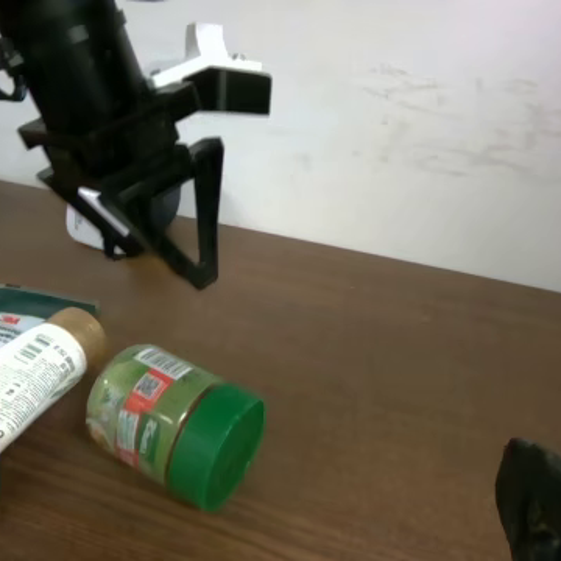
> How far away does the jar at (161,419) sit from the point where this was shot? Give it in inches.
It's roughly 10.3 in from the lens.
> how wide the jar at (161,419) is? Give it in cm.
Probably around 6.3 cm.
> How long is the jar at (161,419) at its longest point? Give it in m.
My estimate is 0.098 m.
